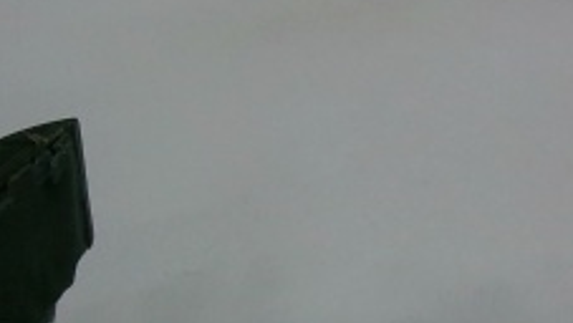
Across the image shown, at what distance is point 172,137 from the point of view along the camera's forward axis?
23.9 centimetres

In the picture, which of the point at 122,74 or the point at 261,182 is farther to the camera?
the point at 122,74

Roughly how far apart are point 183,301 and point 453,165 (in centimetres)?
12.6

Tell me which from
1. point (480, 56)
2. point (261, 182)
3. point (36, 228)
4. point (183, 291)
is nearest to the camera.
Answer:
point (36, 228)

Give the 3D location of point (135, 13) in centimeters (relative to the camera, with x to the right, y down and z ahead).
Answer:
(-8.7, -8.5, 31.3)

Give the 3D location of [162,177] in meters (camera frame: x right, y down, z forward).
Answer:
(-0.049, 0.006, 0.222)

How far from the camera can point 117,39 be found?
29.3 centimetres

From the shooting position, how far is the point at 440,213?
0.21 metres

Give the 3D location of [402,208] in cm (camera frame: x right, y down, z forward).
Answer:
(4.6, 1.8, 21.7)

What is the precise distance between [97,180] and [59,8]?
0.478 ft

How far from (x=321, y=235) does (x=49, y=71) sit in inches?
6.32

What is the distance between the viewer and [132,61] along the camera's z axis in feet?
0.91

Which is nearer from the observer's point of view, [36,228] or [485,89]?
[36,228]

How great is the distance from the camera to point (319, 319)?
0.18 metres

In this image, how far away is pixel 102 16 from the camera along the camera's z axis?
310mm

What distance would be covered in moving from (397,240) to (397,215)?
0.48 inches

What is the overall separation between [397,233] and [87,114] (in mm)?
145

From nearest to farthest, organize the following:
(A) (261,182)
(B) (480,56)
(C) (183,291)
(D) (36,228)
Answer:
(D) (36,228)
(C) (183,291)
(A) (261,182)
(B) (480,56)

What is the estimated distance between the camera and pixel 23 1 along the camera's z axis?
1.041 ft

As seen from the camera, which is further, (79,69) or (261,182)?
(79,69)

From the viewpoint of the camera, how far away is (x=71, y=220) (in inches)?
3.29

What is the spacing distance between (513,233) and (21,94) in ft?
0.73

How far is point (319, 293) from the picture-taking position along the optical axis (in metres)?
0.19
